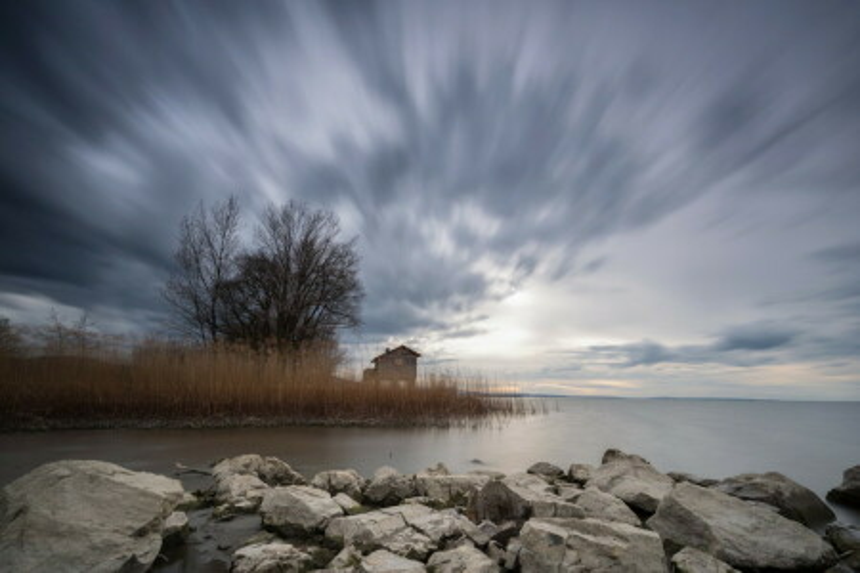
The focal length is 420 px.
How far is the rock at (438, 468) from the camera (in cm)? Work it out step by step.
Edge pixels: (422, 471), (449, 470)
Real span ~ 29.4 cm
Span in pixels = sqrt((449 - 422)**2 + (471 - 470)**2) = 27 px
Depth = focal length * real span / span in pixels = 420 * 29.4 / 27 = 457.3 cm
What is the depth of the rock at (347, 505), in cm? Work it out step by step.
Edge pixels: (339, 492), (357, 513)
Real span ~ 21.1 cm
Span in pixels = sqrt((357 - 339)**2 + (513 - 492)**2) = 28 px
Depth = focal length * real span / span in pixels = 420 * 21.1 / 28 = 316.5 cm
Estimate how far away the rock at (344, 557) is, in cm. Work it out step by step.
Edge pixels: (327, 564), (359, 564)
Real span ~ 17.1 cm
Span in pixels = 359 - 327 = 32 px
Depth = focal length * real span / span in pixels = 420 * 17.1 / 32 = 224.4 cm
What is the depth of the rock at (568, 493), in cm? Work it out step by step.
Edge pixels: (554, 489), (582, 492)
Real span ~ 23.4 cm
Span in pixels = sqrt((582 - 554)**2 + (492 - 489)**2) = 28 px
Depth = focal length * real span / span in pixels = 420 * 23.4 / 28 = 351.0 cm
